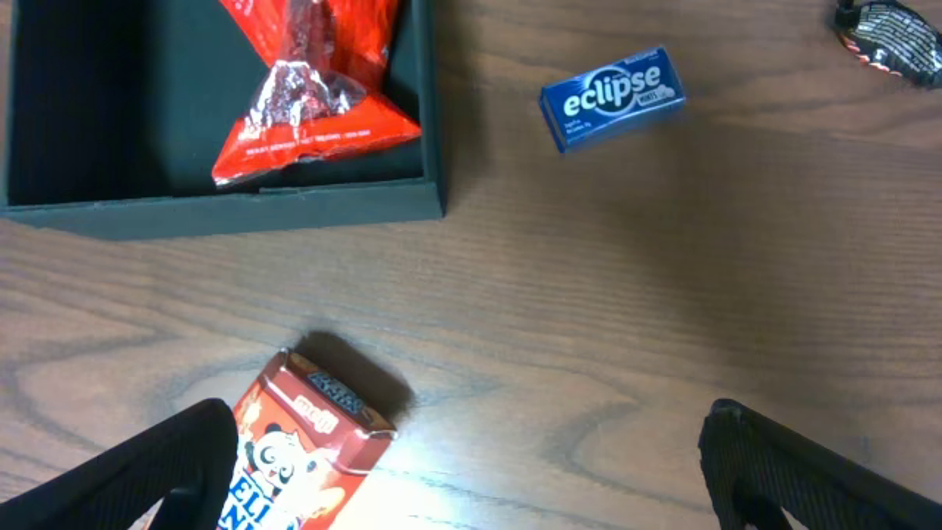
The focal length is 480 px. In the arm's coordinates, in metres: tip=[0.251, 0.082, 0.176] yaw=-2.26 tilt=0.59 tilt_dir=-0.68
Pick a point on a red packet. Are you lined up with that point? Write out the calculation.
Red packet: at (315, 439)
Where the gripper would land: (468, 374)
Gap right in the picture: about -0.075 m
Gap up in the picture: about -0.029 m
Picture right, in the arm's axes = (cos(yaw), sin(yaw)) = (cos(-2.26), sin(-2.26)) = (-0.636, -0.772)
Picture up, in the arm's axes = (-sin(yaw), cos(yaw)) = (0.772, -0.636)
Move = gap right * picture right + gap up * picture up = -0.075 * (-0.636, -0.772) + (-0.029) * (0.772, -0.636) = (0.025, 0.076) m
New position = tip + move = (0.251, 0.082) + (0.025, 0.076) = (0.276, 0.158) m
Length of the move = sqrt(0.025^2 + 0.076^2) = 0.080 m
Lined up (within 0.02 m)? 0.080 >= 0.02, so no
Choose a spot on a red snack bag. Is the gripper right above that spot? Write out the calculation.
Red snack bag: at (315, 118)
Where the gripper would land: (468, 374)
Gap right in the picture: about -0.079 m
Gap up in the picture: about 0.131 m
Picture right, in the arm's axes = (cos(yaw), sin(yaw)) = (cos(-2.26), sin(-2.26)) = (-0.636, -0.772)
Picture up, in the arm's axes = (-sin(yaw), cos(yaw)) = (0.772, -0.636)
Move = gap right * picture right + gap up * picture up = -0.079 * (-0.636, -0.772) + 0.131 * (0.772, -0.636) = (0.151, -0.022) m
New position = tip + move = (0.251, 0.082) + (0.151, -0.022) = (0.402, 0.060) m
Length of the move = sqrt(0.151^2 + (-0.022)^2) = 0.153 m
Lined up (within 0.02 m)? 0.153 >= 0.02, so no
